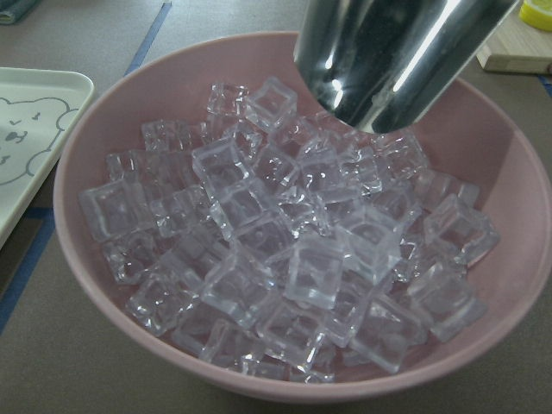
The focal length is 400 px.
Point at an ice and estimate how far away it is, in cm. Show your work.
Position in the image: (271, 107)
Opposite edges: (251, 122), (290, 89)
Apparent size = √((290 - 251)² + (122 - 89)²) = 51 px
Actual size ≈ 3.1 cm
Distance = focal length · actual size / apparent size = 400 · 3.1 / 51 = 24.3 cm
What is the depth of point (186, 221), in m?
0.187
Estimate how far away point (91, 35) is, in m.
0.419
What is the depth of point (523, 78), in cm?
38.9
